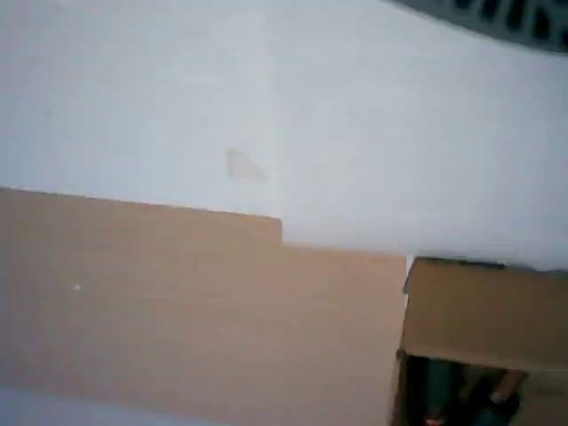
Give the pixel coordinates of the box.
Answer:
(484, 314)

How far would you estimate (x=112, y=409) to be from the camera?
22.6cm

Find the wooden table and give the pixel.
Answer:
(134, 294)
